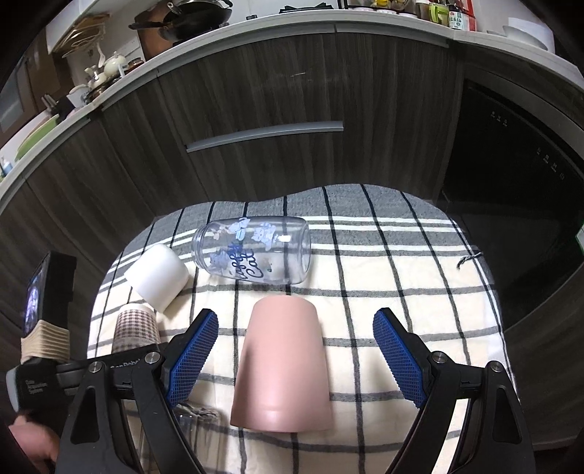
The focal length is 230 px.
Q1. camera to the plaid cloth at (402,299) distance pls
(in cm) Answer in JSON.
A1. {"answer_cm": 21.7}

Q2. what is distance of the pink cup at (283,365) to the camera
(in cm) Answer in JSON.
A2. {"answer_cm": 13.6}

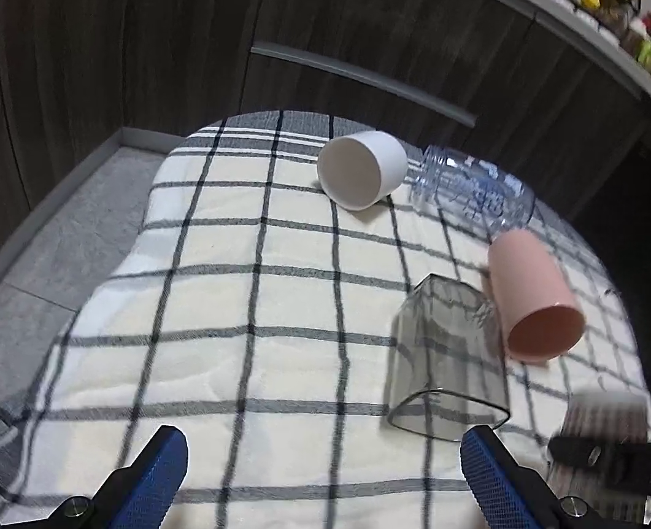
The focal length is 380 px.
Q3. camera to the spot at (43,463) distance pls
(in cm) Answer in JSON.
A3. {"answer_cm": 13.8}

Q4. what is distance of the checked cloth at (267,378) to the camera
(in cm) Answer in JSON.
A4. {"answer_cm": 21.6}

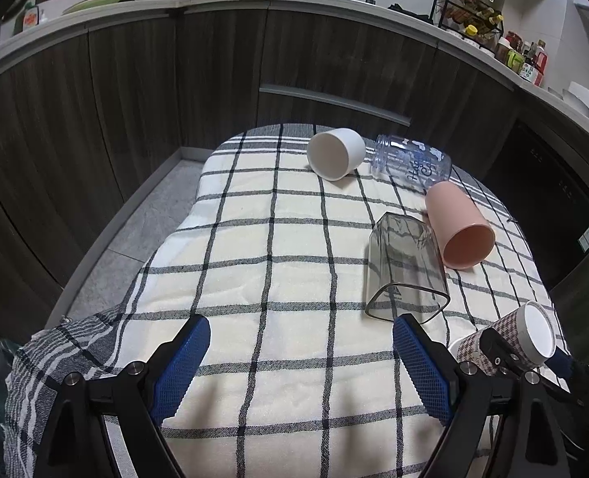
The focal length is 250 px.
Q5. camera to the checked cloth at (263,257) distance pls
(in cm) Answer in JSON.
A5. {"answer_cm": 24.2}

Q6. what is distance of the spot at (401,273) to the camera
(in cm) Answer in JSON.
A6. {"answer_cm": 18.3}

